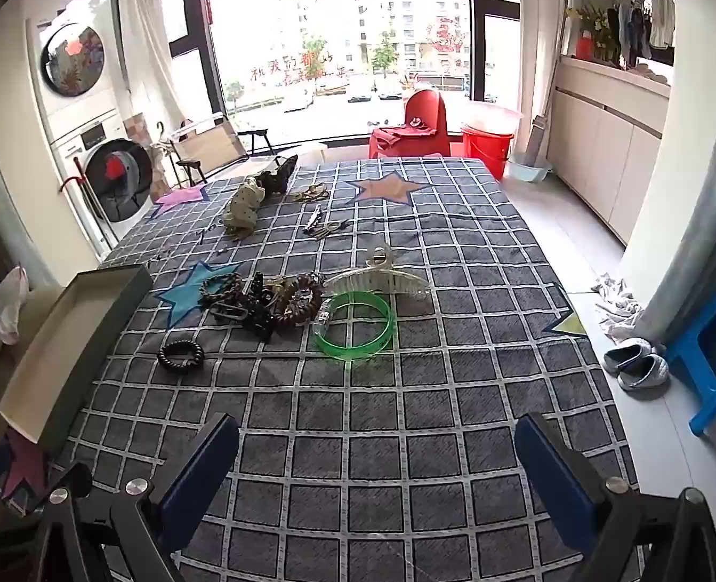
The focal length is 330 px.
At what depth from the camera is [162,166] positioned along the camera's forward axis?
5.674 feet

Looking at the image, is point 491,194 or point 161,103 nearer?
point 491,194

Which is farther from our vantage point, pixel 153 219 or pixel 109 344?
pixel 153 219

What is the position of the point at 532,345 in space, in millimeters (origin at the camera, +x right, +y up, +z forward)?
(163, -48, 272)

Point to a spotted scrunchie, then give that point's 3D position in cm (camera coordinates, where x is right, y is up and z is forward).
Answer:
(242, 206), at (-17.9, 13.4, 47.7)

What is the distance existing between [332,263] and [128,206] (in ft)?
6.14

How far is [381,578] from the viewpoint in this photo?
0.15m

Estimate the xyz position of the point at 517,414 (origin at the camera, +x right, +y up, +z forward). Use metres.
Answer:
(0.126, -0.096, 0.225)

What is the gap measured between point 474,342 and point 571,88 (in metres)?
1.98

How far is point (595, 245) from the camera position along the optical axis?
50.67 inches

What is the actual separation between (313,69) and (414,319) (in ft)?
7.08

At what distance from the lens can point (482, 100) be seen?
72.19 inches

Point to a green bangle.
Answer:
(355, 326)

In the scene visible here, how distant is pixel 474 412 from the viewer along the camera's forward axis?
23.3 centimetres

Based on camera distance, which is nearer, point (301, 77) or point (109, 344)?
point (109, 344)

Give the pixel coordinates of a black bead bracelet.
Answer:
(180,356)

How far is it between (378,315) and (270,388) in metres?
0.13

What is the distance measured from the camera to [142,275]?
1.290 ft

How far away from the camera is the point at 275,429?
24.0 centimetres

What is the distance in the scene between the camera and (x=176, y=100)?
167.9 cm

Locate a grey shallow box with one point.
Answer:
(65, 343)
